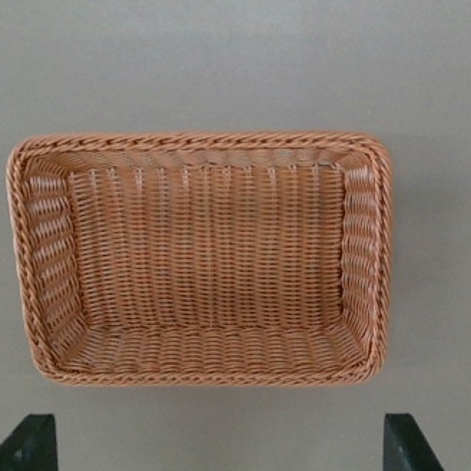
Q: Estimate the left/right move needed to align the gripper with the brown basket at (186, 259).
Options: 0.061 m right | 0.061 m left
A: 0.061 m left
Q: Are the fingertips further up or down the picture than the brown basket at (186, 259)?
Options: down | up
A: down
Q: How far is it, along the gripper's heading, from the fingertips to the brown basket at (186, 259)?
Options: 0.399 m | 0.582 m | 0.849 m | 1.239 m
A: 0.399 m
